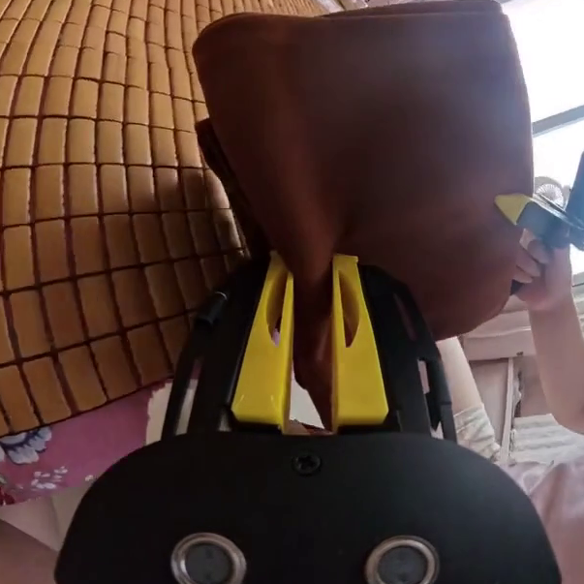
(1) The surface at <521, 353>: more than 30in from the lens or not?
A) Yes
B) No
Solution: A
(2) How far from the camera would you say the surface at <218, 334> is?
A) 20.9in
B) 3.3in
C) 6.1in
D) 11.3in
Solution: B
(3) Of the surface at <140, 367> and the surface at <221, 242>, which sits deeper in the scene?
A) the surface at <221, 242>
B) the surface at <140, 367>
Solution: A
(4) Tell me the distance from the camera to the surface at <197, 220>.
A) 25.1in
B) 15.0in
C) 8.9in
D) 5.3in
Solution: C
(5) Next, the distance between the surface at <157, 268> and the surface at <521, 353>.
A) 72.4in
B) 146.7in
Solution: A
(6) Is the surface at <157, 268> at a shallower depth than the surface at <202, 402>?
A) No
B) Yes
Solution: A
(7) Not the pixel distance, the real one: how far is the surface at <202, 402> from the surface at <221, 242>?
A) 0.8in
B) 3.6in
C) 7.6in
D) 1.7in
Solution: C
(8) Measure the surface at <218, 334> to the surface at <140, 367>, straight line.
A) 1.8in
B) 3.7in
C) 2.6in
D) 5.2in
Solution: D
